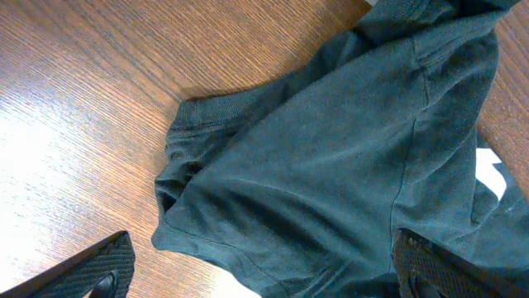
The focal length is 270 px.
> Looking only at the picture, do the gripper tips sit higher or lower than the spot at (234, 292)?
In the picture, the gripper tips appear higher than the spot at (234, 292).
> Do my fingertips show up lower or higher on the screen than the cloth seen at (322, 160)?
In the 2D image, the fingertips appear lower than the cloth seen at (322, 160).
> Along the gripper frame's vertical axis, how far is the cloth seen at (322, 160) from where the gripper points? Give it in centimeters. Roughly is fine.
Move the gripper 3 cm down.
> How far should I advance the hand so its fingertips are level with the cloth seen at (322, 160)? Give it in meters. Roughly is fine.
The cloth seen at (322, 160): 0.11 m.
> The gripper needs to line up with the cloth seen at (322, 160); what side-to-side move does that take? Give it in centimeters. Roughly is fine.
Maybe 5 cm right.
